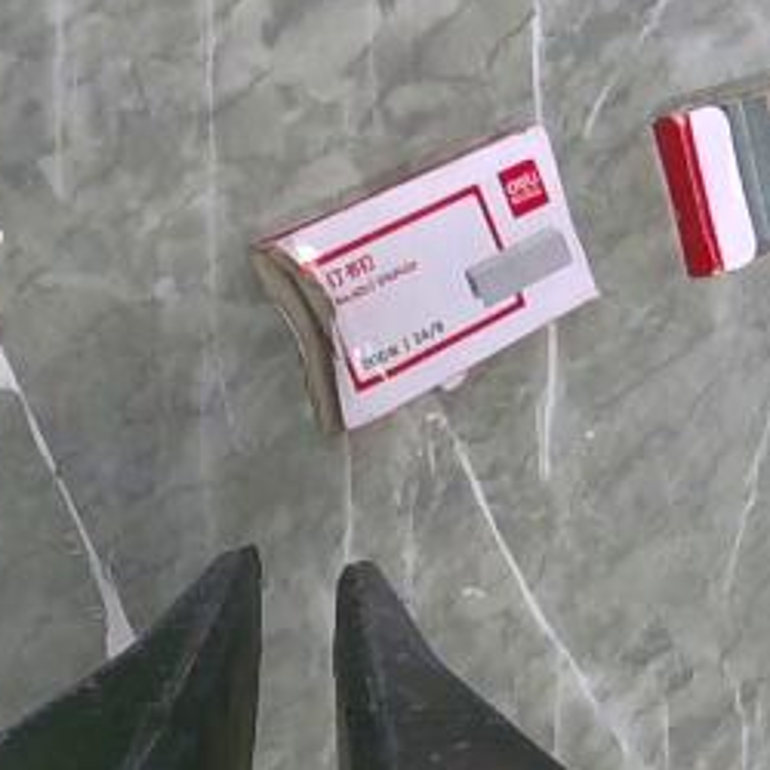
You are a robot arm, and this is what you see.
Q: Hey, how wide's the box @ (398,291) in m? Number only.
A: 0.04
